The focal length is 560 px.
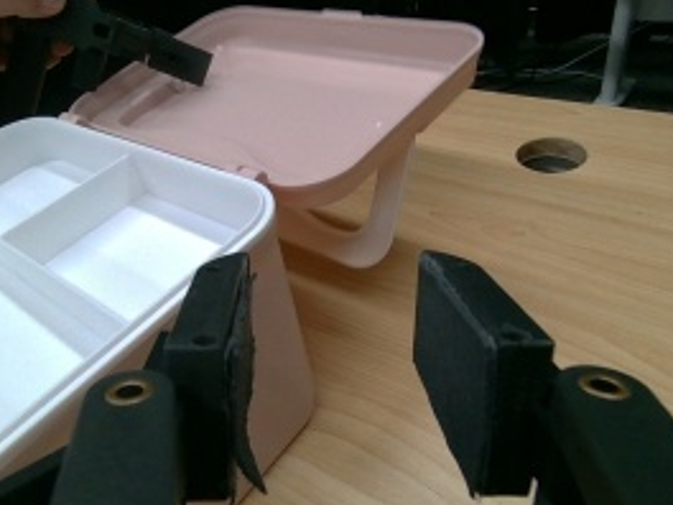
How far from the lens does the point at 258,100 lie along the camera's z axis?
0.353 meters

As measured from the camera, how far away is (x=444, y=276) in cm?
9.1

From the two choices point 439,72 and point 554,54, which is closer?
point 439,72

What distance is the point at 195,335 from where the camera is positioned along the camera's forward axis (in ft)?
0.239

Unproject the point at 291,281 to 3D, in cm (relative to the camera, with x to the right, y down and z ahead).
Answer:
(-3.1, 2.0, 37.2)

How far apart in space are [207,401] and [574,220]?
355 millimetres

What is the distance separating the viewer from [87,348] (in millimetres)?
203

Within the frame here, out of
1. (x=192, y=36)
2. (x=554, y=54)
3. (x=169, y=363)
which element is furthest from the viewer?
(x=554, y=54)

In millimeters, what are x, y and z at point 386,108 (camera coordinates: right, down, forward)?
(28, -83, 325)

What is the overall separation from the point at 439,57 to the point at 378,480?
240 millimetres

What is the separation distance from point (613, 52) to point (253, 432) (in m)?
1.716

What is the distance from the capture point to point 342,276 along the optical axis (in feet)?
1.207

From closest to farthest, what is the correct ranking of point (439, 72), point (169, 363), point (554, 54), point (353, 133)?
1. point (169, 363)
2. point (353, 133)
3. point (439, 72)
4. point (554, 54)

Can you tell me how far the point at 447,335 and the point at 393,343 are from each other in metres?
0.237

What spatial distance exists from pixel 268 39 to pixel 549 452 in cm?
38.5

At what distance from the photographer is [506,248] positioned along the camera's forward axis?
368 mm

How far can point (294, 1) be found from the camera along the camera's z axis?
1647 mm

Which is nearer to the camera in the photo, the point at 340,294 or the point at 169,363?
the point at 169,363

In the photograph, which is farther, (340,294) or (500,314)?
(340,294)

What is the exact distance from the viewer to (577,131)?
1.511 ft

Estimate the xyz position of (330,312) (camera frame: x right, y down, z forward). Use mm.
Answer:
(-5, 37, 346)

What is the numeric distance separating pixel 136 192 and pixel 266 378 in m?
0.118

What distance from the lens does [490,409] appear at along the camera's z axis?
2.95 inches
